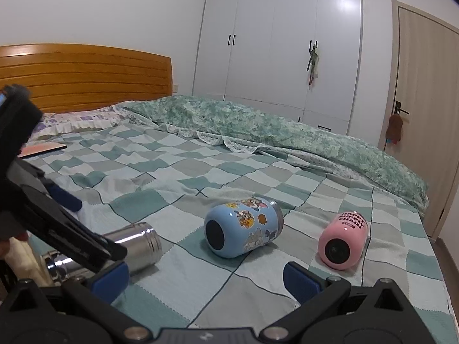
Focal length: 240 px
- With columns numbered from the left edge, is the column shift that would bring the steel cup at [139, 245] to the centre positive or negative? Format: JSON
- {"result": "positive"}
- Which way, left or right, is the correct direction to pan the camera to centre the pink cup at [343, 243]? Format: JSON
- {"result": "right"}
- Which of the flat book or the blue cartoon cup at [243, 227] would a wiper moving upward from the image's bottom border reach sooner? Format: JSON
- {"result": "the blue cartoon cup"}
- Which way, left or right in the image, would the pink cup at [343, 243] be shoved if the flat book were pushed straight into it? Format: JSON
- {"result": "right"}
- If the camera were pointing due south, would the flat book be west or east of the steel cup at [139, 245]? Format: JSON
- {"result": "east"}
